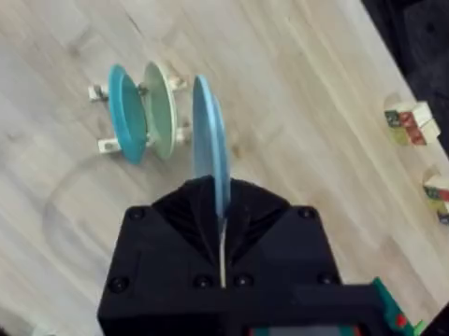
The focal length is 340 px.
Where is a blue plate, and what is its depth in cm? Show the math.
Location: (126, 108)
Opposite edges: (116, 65), (139, 162)
Size in the image = √((139 - 116)² + (162 - 65)²) = 100 px
Physical size ≈ 10.9 cm
Distance = focal length · physical size / size in the image = 340 · 10.9 / 100 = 37.1 cm
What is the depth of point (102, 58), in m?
0.44
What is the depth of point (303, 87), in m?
0.53
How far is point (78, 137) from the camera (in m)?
0.44
